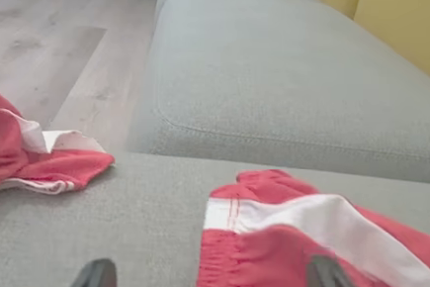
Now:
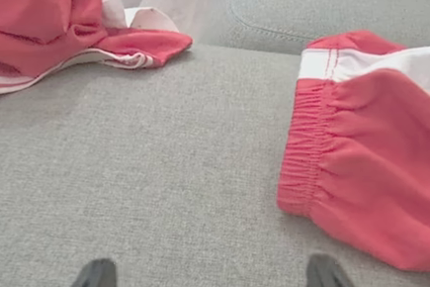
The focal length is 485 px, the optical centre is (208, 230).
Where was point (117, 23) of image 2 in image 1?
[37, 149]
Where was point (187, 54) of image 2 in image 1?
[109, 172]
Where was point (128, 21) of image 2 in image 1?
[48, 146]
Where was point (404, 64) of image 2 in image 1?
[297, 217]
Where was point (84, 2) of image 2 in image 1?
[3, 136]
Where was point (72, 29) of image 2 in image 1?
out of view
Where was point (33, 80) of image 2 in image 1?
out of view
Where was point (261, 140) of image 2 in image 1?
[178, 270]
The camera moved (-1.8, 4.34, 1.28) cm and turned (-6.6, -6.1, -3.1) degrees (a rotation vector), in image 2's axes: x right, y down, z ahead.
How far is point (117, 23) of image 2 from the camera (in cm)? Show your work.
In image 1: (37, 149)
Lens distortion: small
Corrected for the turn = (37, 149) rotated by (6.6, 6.1, 3.1) degrees = (95, 86)
Disparity in y = 86 − 23 = 63 px
Pixels from centre = 86 − 230 = -144 px
Depth = (focal length × move down − pixels from centre × move ahead) ÷ disparity = (485 × 4.34 − (-144) × 1.28) ÷ 63 = (2104.9 − (-184.32)) ÷ 63 = 2289.22 ÷ 63 = 36.3 cm
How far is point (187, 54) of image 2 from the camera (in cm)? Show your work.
In image 1: (109, 172)
Lens distortion: small
Corrected for the turn = (109, 172) rotated by (6.6, 6.1, 3.1) degrees = (165, 112)
Disparity in y = 112 − 54 = 58 px
Pixels from centre = 112 − 230 = -118 px
Depth = (focal length × move down − pixels from centre × move ahead) ÷ disparity = (485 × 4.34 − (-118) × 1.28) ÷ 58 = (2104.9 − (-151.04)) ÷ 58 = 2255.94 ÷ 58 = 38.9 cm
